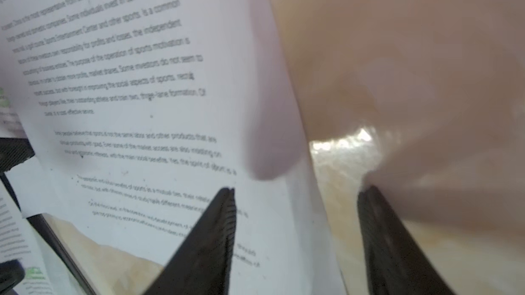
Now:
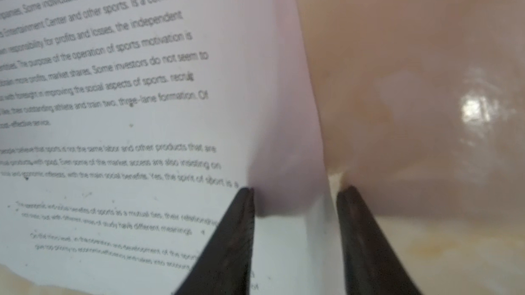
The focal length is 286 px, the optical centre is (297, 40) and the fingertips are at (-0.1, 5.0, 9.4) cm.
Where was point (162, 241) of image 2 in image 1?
[183, 217]
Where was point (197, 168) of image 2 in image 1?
[204, 155]
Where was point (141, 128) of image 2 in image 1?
[159, 119]
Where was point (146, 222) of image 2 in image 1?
[170, 200]
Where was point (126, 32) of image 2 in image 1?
[141, 37]
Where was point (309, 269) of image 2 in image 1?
[300, 257]
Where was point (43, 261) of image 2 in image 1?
[99, 225]
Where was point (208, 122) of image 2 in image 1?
[209, 116]
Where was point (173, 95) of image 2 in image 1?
[180, 92]
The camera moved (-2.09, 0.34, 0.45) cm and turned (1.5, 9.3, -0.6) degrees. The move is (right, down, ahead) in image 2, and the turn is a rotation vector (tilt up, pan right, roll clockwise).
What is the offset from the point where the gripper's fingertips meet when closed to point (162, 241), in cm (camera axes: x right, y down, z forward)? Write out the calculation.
In image 1: (183, 217)
Lens distortion: small
With the camera's turn undone = (183, 217) rotated by (-1.5, -9.3, 0.6) degrees = (120, 242)
Disparity in x = 120 - 162 = -42 px
Pixels from centre = 120 - 297 = -177 px
Depth = (focal length · move right - pixels from centre · move ahead) / disparity = (286 · (-2.09) - (-177) · 0.45) / (-42) = (-597.74 - (-79.65)) / (-42) = -518.09 / (-42) = 12.3 cm
Right of the camera ≈ -5.8 cm
Down from the camera ≈ 8.1 cm
From the fingertips = (right, down, depth) - fingertips = (-5.8, 8.1, 12.3) - (-0.1, 5.0, 9.4) = (-5.7, 3.1, 2.9) cm
Would the fingertips close on that exact spot? no
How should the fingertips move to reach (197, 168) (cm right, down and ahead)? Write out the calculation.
In image 1: (204, 155)
Lens distortion: small
With the camera's turn undone = (204, 155) rotated by (-1.5, -9.3, 0.6) degrees = (146, 171)
Disparity in x = 146 - 197 = -51 px
Pixels from centre = 146 - 297 = -151 px
Depth = (focal length · move right - pixels from centre · move ahead) / disparity = (286 · (-2.09) - (-151) · 0.45) / (-51) = (-597.74 - (-67.95)) / (-51) = -529.79 / (-51) = 10.4 cm
Right of the camera ≈ -3.6 cm
Down from the camera ≈ 4.3 cm
From the fingertips = (right, down, depth) - fingertips = (-3.6, 4.3, 10.4) - (-0.1, 5.0, 9.4) = (-3.5, -0.7, 1.0) cm
Would the fingertips close on that exact spot? maybe
